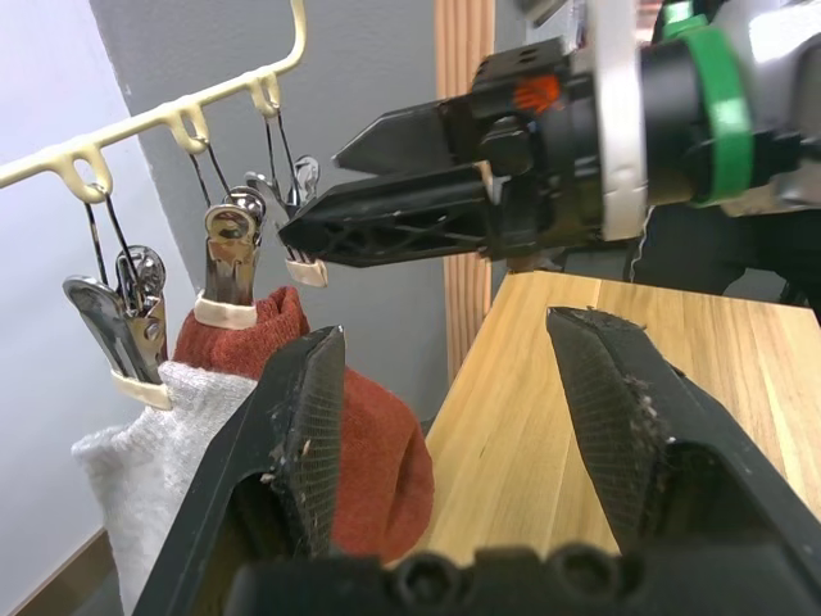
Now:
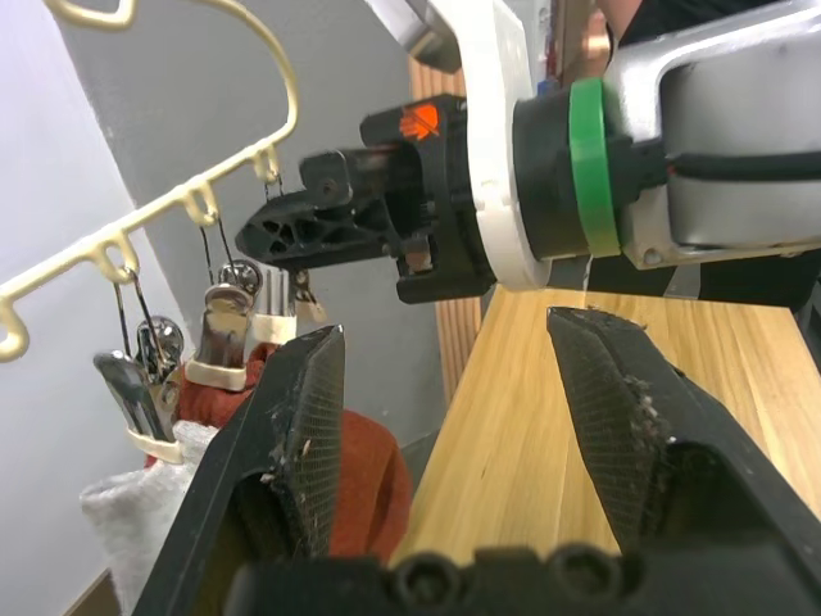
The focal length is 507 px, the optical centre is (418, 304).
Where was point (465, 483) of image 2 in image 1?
[462, 460]
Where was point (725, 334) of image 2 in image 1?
[743, 331]
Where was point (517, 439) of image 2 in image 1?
[519, 421]
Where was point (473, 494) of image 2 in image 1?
[470, 472]
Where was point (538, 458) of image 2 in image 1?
[539, 442]
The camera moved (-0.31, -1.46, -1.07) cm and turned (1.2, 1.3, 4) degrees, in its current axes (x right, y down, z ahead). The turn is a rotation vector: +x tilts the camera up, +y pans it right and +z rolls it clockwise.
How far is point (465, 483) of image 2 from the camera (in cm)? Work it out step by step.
Same point in image 1: (462, 460)
Lens distortion: small
Corrected for the turn = (462, 460) rotated by (-1.2, -1.3, -4) degrees = (462, 468)
Shift in y = 468 - 483 = -15 px
Pixels from centre = 468 - 304 = 164 px
Depth = (focal length × move down - pixels from centre × move ahead) / shift = (507 × (-1.46) - 164 × (-1.07)) / (-15) = (-740.22 - (-175.48)) / (-15) = -564.74 / (-15) = 37.6 cm
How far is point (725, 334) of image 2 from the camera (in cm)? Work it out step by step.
Same point in image 1: (743, 331)
Lens distortion: small
Corrected for the turn = (743, 331) rotated by (-1.2, -1.3, -4) degrees = (729, 319)
Shift in y = 319 - 334 = -15 px
Pixels from centre = 319 - 304 = 15 px
Depth = (focal length × move down - pixels from centre × move ahead) / shift = (507 × (-1.46) - 15 × (-1.07)) / (-15) = (-740.22 - (-16.05)) / (-15) = -724.17 / (-15) = 48.3 cm
